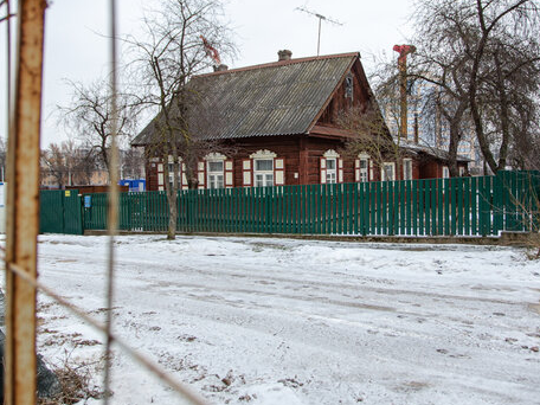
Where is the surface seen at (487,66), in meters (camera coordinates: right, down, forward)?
(5.69, -3.55, 14.08)

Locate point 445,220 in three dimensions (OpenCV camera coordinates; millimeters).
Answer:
(4262, 452, 12893)

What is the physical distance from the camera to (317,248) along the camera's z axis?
12092 millimetres

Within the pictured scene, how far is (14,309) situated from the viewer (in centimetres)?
96

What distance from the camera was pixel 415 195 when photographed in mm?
13368

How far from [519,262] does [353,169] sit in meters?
17.0

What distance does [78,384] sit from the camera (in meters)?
3.52

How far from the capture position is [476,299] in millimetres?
6905

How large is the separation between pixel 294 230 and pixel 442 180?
4537 millimetres

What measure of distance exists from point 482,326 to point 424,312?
76 cm

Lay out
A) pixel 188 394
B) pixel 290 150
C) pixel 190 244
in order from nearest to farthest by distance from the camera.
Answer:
pixel 188 394
pixel 190 244
pixel 290 150

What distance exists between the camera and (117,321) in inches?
217

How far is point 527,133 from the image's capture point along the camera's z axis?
596 inches

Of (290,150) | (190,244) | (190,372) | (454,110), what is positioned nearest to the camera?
(190,372)

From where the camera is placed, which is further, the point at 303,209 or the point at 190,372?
the point at 303,209

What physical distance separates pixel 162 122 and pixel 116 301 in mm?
11712

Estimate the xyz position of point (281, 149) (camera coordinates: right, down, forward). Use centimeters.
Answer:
(49, -236, 2348)

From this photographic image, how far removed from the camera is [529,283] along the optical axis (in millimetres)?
7947

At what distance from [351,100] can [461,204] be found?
1435 centimetres

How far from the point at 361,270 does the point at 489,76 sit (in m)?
7.36

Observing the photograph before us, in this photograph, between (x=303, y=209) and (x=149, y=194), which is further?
(x=149, y=194)

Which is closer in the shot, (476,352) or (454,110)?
(476,352)

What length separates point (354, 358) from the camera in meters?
4.49
